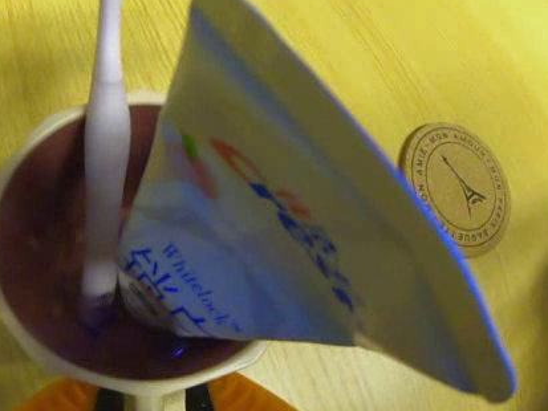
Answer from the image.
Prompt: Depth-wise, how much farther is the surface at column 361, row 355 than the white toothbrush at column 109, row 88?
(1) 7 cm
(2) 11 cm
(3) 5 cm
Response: (2) 11 cm

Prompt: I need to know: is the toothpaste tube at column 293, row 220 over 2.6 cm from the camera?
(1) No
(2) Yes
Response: (2) Yes

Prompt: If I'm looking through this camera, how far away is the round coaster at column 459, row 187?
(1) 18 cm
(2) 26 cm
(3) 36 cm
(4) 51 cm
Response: (2) 26 cm

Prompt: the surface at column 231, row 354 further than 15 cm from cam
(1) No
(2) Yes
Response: (1) No

